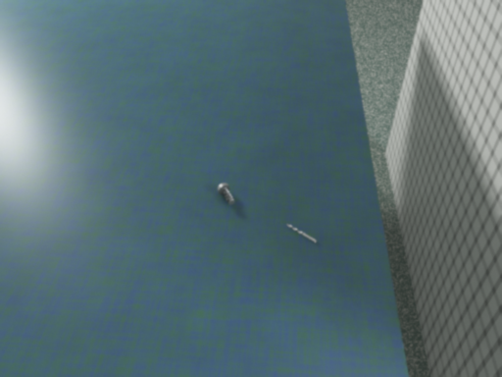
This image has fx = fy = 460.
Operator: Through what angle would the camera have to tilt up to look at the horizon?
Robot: 43 degrees
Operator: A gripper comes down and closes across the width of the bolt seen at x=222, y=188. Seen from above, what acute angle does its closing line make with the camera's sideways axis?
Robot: 24 degrees
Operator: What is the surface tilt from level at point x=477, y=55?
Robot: 90 degrees
